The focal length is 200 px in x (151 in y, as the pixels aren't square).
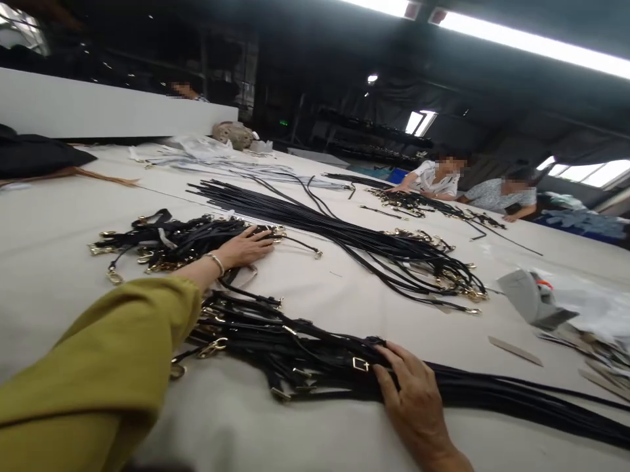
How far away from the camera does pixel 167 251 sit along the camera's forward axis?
469mm

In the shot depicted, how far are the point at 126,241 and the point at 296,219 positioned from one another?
459mm

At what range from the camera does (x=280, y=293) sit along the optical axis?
0.450 metres

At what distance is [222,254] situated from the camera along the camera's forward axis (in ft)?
1.405

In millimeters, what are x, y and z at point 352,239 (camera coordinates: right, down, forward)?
(130, 14, 689)

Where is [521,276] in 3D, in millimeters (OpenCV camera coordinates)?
(665, 171, 641)

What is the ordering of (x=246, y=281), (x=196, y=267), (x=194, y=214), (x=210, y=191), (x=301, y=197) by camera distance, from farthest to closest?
(x=301, y=197) > (x=210, y=191) > (x=194, y=214) > (x=246, y=281) > (x=196, y=267)

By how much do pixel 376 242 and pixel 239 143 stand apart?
1.431 m

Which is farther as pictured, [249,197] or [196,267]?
[249,197]

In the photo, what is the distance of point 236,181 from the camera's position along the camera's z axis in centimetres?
92.9

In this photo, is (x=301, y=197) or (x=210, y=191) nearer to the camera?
(x=210, y=191)

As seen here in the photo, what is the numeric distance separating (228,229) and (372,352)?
0.467m

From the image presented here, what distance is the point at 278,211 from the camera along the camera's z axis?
0.764 metres

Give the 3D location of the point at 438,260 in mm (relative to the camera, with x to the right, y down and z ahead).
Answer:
(414, 109, 674)

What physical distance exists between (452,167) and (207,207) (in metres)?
1.684

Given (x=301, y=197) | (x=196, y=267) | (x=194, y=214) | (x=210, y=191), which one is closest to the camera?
(x=196, y=267)

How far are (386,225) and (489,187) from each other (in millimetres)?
1581

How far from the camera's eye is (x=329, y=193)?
3.477 feet

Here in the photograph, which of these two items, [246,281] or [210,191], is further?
[210,191]

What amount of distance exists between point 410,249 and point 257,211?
1.868 feet

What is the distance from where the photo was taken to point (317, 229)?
0.701 m

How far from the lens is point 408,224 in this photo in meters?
0.968

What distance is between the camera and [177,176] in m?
0.835
